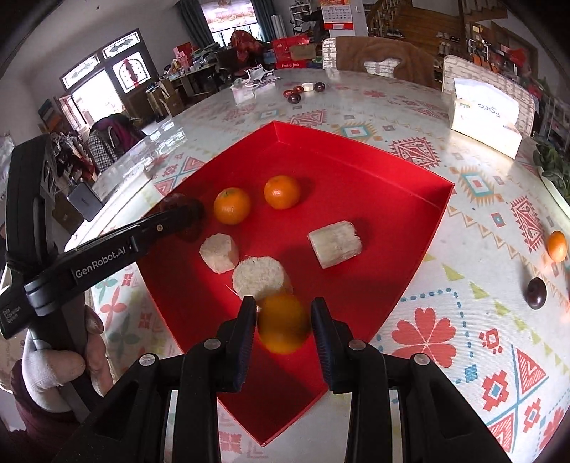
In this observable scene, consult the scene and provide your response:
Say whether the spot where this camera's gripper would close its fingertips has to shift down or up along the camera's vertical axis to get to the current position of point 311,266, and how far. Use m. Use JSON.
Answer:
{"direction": "up", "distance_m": 0.021}

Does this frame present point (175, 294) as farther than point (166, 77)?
No

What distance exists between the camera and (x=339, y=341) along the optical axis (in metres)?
0.077

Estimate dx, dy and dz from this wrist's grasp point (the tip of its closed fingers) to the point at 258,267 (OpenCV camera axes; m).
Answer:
(-0.016, -0.023, 0.010)

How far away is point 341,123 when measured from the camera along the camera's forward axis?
11.58 inches

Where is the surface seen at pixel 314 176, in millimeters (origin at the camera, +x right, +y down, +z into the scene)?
(36, -75, 224)

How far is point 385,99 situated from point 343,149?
0.275 m

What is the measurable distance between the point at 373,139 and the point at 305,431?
1.055ft

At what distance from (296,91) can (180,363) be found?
517 mm

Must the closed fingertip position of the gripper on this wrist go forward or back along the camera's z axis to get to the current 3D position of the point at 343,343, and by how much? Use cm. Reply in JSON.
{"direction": "back", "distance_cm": 5.3}

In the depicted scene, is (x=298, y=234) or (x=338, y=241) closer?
(x=338, y=241)

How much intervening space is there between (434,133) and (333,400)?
1.209 feet

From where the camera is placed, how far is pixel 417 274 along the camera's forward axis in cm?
14.4

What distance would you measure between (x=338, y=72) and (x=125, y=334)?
32.13 inches

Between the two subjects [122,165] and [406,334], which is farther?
[122,165]

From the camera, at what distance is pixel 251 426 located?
8.7 centimetres

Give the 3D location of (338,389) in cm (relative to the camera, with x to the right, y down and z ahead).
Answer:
(1.9, 4.9, 6.1)

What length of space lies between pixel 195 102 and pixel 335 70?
12.544ft

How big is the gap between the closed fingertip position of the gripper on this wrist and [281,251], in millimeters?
59

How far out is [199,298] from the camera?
0.555 ft

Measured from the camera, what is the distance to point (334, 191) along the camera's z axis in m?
0.206

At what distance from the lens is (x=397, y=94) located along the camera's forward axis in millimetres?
353

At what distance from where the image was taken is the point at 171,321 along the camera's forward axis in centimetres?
13.7

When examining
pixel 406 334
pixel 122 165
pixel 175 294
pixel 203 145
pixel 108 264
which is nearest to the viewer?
pixel 108 264

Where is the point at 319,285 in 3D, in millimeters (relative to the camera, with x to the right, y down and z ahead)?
(28, 29, 156)

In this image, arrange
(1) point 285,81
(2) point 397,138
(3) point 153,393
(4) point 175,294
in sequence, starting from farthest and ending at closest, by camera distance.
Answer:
1. (1) point 285,81
2. (2) point 397,138
3. (4) point 175,294
4. (3) point 153,393

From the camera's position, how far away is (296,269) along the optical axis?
16.7 cm
